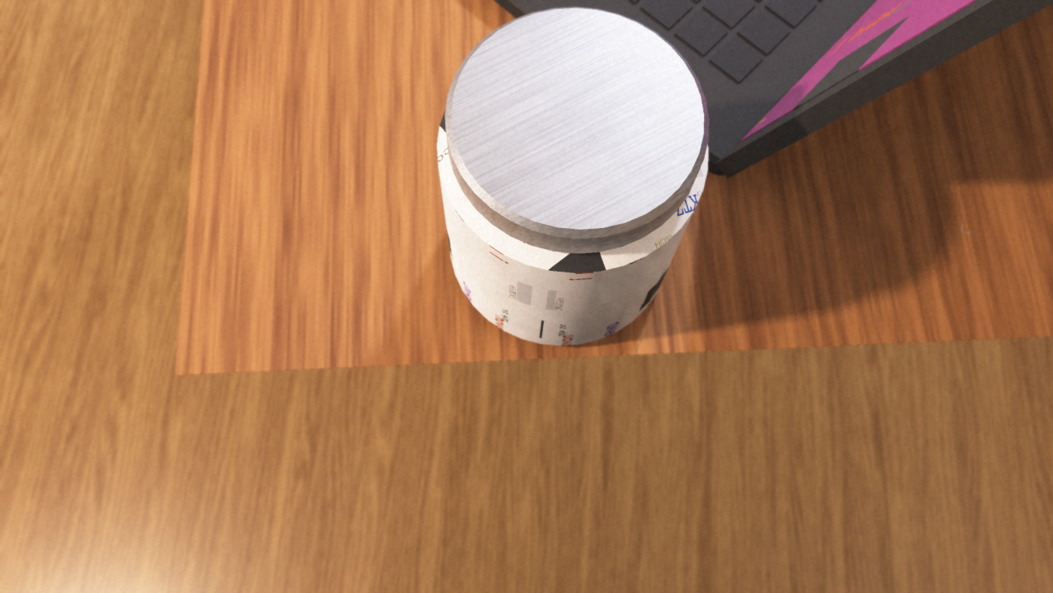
i need the depth for the jar at column 569, row 171
[inches] Just the number.
10.7
In this picture, how far from the camera is point column 406, row 1 (inches)? Just the number.
16.2
depth of point column 562, row 78
[inches] Just the number.
11.1
What distance separates point column 13, row 162 from the camera (inches)? Just the number.
53.4
is point column 10, row 195 closer than 35 inches to the camera
Answer yes or no.
no
Which is at a greater distance from the camera, point column 559, row 400 or point column 616, row 43?
point column 559, row 400
